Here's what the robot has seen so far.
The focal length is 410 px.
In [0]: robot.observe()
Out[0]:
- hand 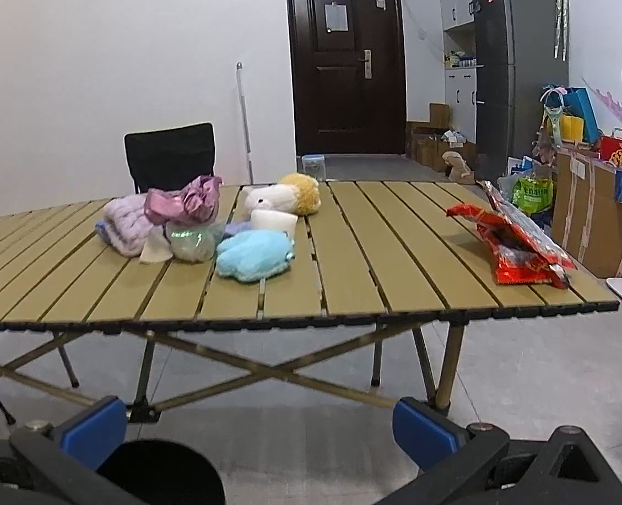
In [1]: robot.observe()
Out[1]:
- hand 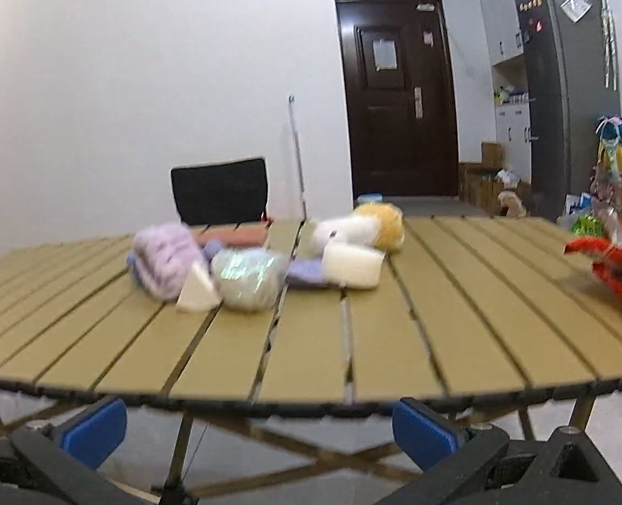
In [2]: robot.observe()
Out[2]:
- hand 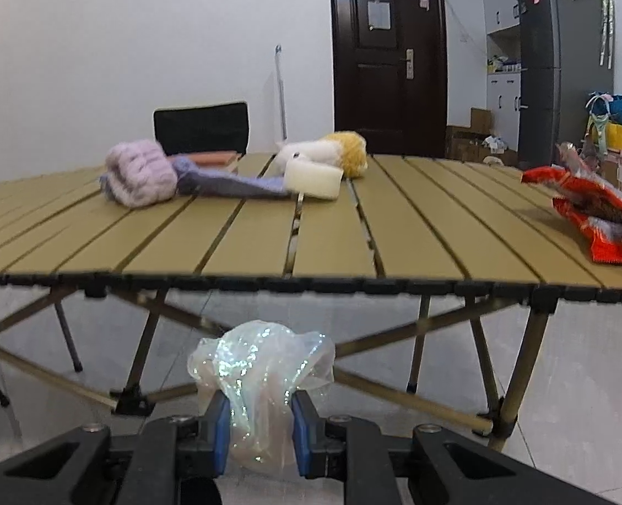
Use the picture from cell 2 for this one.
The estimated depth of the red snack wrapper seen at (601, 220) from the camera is 0.31 meters.
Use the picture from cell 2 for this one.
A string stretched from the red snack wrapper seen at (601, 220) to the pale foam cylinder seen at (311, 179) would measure 0.29 meters.
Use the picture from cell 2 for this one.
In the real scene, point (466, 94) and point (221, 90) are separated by 3.02 meters, point to point.
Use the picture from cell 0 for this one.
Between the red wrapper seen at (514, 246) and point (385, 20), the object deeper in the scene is point (385, 20).
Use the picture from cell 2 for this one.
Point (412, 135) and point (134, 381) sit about 4.08 meters from each other.
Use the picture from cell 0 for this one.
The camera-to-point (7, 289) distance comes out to 0.43 meters.
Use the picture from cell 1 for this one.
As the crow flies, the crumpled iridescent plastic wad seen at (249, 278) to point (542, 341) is 0.25 meters.
